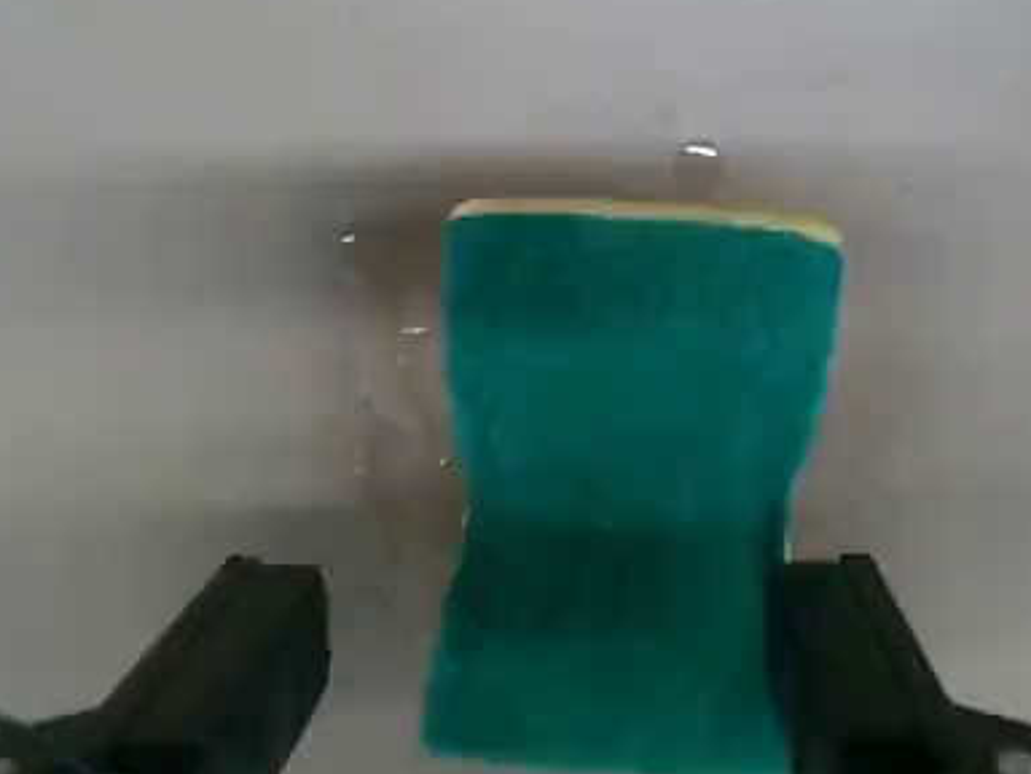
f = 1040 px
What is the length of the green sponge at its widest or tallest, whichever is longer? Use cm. The longest measurement of the green sponge is around 9.8 cm.
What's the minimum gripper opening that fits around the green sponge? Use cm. From the image, the width of the green sponge is estimated at 5.5 cm.
